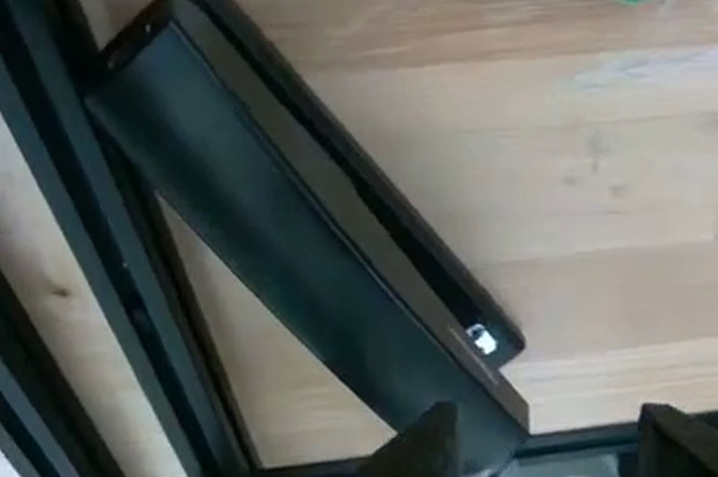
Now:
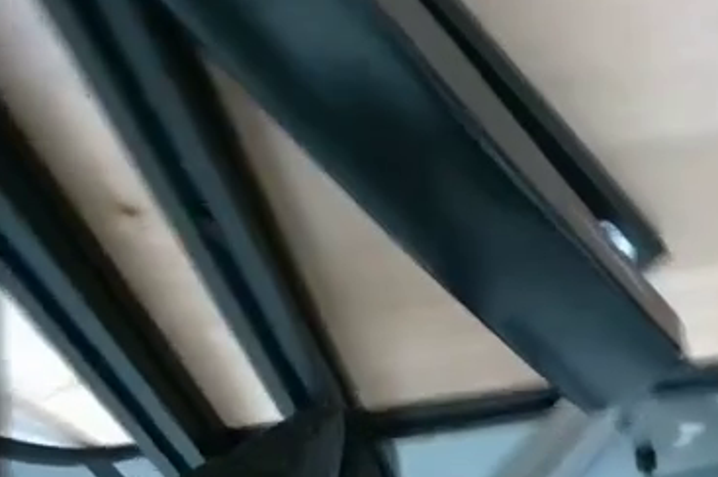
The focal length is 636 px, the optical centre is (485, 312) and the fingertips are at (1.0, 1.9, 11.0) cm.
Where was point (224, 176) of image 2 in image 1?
[156, 271]
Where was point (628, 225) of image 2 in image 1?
[494, 326]
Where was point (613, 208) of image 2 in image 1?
[481, 312]
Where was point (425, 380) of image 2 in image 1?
[318, 446]
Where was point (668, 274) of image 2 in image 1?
[525, 362]
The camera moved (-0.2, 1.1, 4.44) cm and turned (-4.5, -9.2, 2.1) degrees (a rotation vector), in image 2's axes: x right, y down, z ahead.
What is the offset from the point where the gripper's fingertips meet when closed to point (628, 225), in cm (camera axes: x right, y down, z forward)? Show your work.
In image 1: (494, 326)
Lens distortion: small
With the camera's turn undone = (494, 326) rotated by (4.5, 9.2, -2.1) degrees = (597, 273)
Parallax in y = 273 - 225 = 48 px
Pixels from centre = 273 - 312 = -39 px
Depth = (focal length * move down - pixels from centre * move ahead) / parallax = (636 * 1.1 - (-39) * 4.44) / 48 = (699.6 - (-173.16)) / 48 = 872.76 / 48 = 18.2 cm
Right of the camera = (x - centre x) * depth / focal length = (628 - 485) * 18.2 / 636 = 4.1 cm
Down from the camera = (y - centre y) * depth / focal length = (225 - 312) * 18.2 / 636 = -2.5 cm
From the fingertips = (right, down, depth) - fingertips = (4.1, -2.5, 18.2) - (1.0, 1.9, 11.0) = (3.1, -4.4, 7.2) cm
If I closed now, would that point be between the fingertips? no
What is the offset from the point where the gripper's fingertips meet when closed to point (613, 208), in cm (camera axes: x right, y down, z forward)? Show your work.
In image 1: (481, 312)
Lens distortion: small
With the camera's turn undone = (481, 312) rotated by (4.5, 9.2, -2.1) degrees = (583, 260)
Parallax in y = 260 - 208 = 52 px
Pixels from centre = 260 - 312 = -52 px
Depth = (focal length * move down - pixels from centre * move ahead) / parallax = (636 * 1.1 - (-52) * 4.44) / 52 = (699.6 - (-230.88)) / 52 = 930.48 / 52 = 17.9 cm
Right of the camera = (x - centre x) * depth / focal length = (613 - 485) * 17.9 / 636 = 3.6 cm
Down from the camera = (y - centre y) * depth / focal length = (208 - 312) * 17.9 / 636 = -2.9 cm
From the fingertips = (right, down, depth) - fingertips = (3.6, -2.9, 17.9) - (1.0, 1.9, 11.0) = (2.6, -4.8, 6.9) cm
If I closed now, would that point be between the fingertips? no
